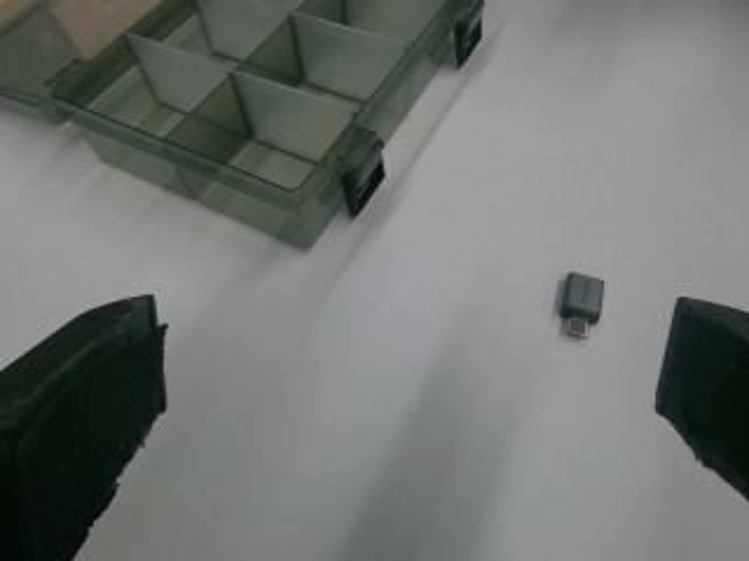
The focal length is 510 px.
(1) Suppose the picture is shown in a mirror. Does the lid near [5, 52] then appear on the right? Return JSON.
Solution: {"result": "yes"}
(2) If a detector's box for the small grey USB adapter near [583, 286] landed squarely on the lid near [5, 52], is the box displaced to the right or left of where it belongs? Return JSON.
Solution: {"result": "left"}
